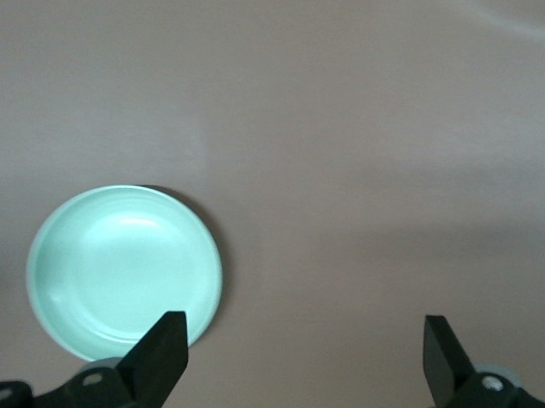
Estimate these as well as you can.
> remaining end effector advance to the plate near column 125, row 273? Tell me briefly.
Approximately 0.278 metres.
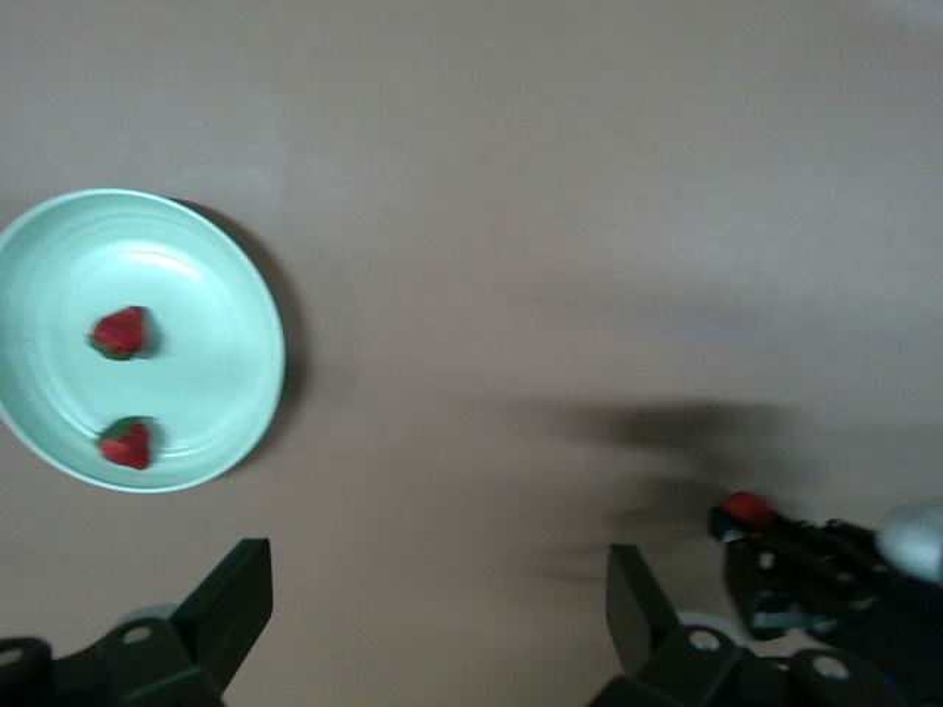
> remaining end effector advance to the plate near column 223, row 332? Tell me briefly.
Approximately 0.223 metres.
